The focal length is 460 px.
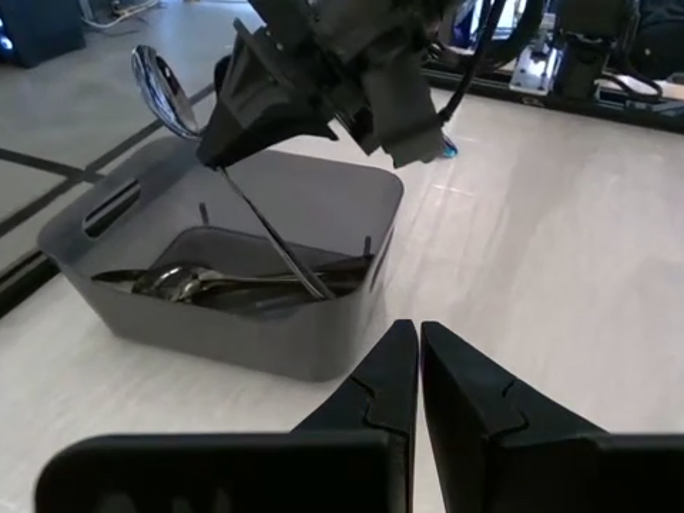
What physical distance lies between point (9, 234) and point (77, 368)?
5.494ft

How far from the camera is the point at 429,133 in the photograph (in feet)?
0.759

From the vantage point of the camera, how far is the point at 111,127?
7.187 ft

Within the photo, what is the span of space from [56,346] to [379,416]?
32.4 cm

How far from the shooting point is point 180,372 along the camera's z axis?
30.3 cm

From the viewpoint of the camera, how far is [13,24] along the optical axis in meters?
2.521

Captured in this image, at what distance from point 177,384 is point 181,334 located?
3.3 cm

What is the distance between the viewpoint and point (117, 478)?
1.46 inches

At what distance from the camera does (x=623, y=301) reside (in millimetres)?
345

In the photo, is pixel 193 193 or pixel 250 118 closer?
pixel 250 118

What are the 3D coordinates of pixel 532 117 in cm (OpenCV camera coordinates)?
(24.8, -18.1, 58.6)

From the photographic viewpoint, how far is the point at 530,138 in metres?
0.543

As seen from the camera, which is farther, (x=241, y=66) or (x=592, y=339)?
(x=592, y=339)

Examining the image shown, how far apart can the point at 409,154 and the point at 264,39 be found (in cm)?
9.4

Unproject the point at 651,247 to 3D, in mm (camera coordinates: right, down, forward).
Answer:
(278, -8, 393)

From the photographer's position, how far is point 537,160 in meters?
0.505

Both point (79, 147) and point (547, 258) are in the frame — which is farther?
point (79, 147)

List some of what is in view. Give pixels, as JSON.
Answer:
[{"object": "dark shiny spoon", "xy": [166, 86]}]
